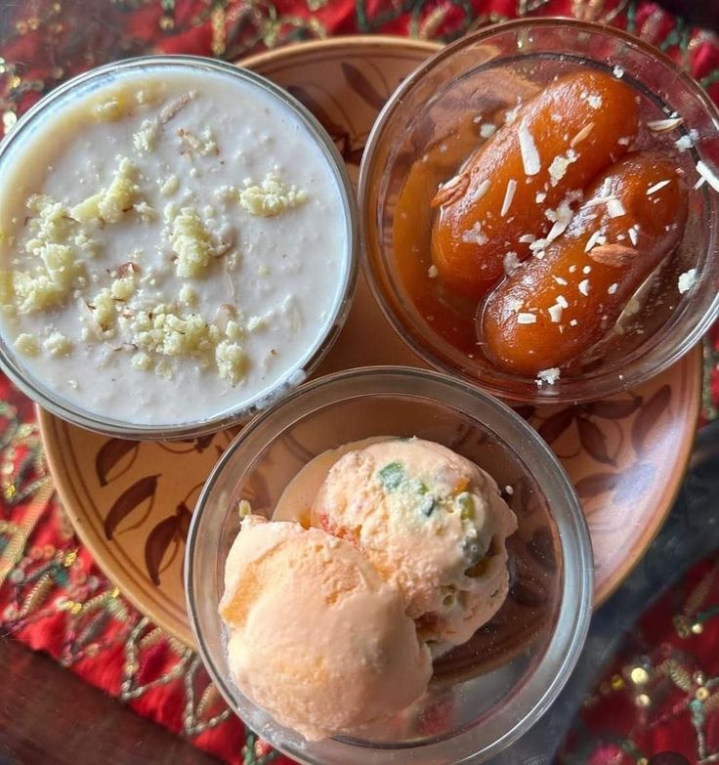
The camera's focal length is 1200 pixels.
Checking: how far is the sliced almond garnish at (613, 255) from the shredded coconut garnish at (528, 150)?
3.3 cm
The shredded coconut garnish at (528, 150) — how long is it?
1.4 cm
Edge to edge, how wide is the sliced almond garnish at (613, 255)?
0.5 cm
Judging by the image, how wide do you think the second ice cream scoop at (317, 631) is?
5.4 cm
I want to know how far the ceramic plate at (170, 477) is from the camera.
32.7 cm
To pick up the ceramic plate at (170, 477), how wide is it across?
17.9 cm
